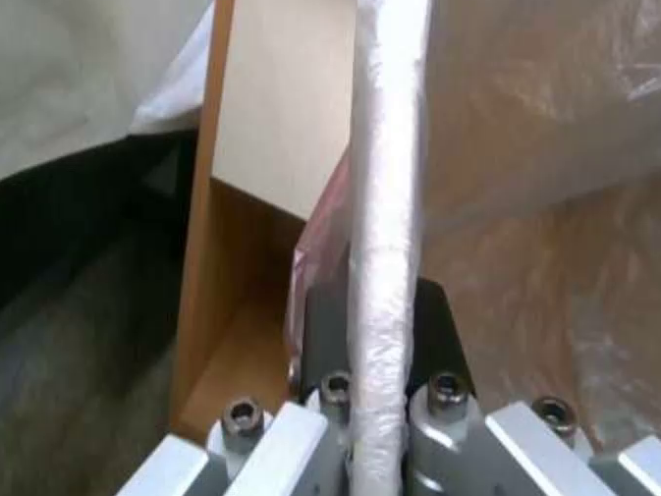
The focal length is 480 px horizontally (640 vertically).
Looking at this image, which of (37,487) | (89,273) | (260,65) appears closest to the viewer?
(260,65)

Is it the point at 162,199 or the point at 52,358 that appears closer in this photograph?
the point at 52,358

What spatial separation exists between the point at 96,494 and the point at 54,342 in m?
0.178

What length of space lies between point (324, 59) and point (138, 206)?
1.856 ft

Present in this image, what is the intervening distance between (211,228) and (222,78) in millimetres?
108

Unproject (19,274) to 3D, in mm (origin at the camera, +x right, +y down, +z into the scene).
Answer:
(-230, 15, 346)

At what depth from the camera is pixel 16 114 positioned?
21.6cm

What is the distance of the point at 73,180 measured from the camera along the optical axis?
37.2cm

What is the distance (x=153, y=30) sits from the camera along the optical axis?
204 mm

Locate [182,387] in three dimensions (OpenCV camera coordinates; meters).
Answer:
(-0.149, 0.105, 0.476)

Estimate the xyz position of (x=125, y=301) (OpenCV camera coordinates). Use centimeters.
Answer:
(-28.8, 5.6, 66.6)

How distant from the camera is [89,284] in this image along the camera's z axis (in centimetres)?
66.3

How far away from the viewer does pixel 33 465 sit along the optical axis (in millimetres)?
482

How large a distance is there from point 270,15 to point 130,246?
50.9 cm

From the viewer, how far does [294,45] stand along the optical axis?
31.9 cm

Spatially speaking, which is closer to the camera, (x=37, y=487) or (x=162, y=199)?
(x=37, y=487)

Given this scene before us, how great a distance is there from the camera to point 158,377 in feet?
1.967

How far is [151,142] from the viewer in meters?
0.488

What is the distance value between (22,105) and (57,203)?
16.4 centimetres

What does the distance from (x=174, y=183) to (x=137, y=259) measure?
0.369ft

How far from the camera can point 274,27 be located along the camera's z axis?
322mm

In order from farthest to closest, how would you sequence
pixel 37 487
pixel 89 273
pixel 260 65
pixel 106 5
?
pixel 89 273 > pixel 37 487 > pixel 260 65 > pixel 106 5
